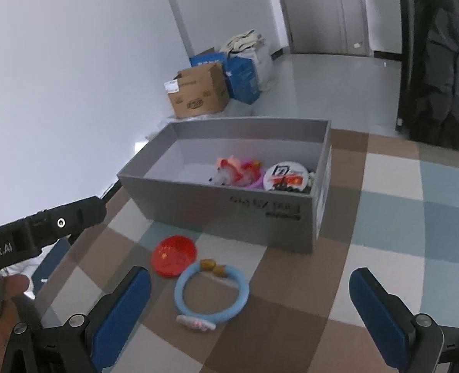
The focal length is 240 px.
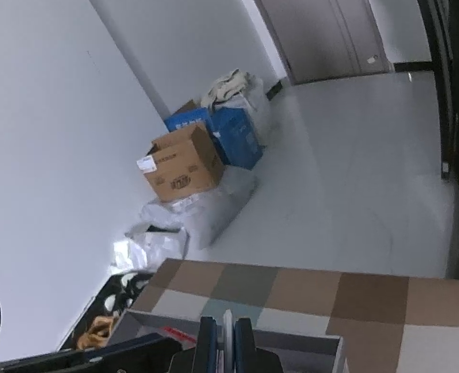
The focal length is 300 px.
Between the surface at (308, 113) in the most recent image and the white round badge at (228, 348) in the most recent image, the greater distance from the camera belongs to the surface at (308, 113) in the most recent image.
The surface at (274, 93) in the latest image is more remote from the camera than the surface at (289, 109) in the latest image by 396 millimeters.
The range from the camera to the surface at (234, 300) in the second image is 266 millimeters.
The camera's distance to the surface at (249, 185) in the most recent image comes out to 1188 millimeters.
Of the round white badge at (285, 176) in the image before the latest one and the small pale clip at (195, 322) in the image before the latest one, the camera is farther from the round white badge.
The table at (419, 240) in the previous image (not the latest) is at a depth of 139 millimeters.
